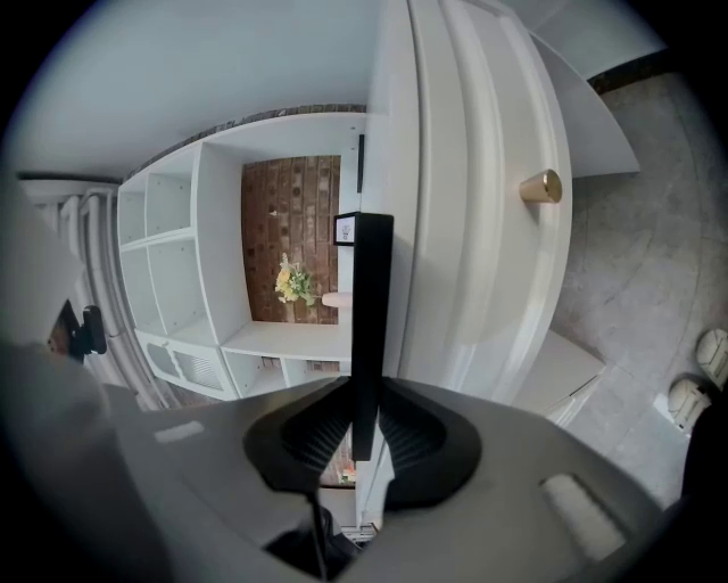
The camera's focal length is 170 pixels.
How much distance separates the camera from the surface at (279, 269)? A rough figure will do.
72 centimeters.

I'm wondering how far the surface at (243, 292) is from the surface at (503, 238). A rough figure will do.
83 centimeters.

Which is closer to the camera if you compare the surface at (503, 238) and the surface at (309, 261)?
The surface at (503, 238).

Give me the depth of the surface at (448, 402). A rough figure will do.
7 centimeters.

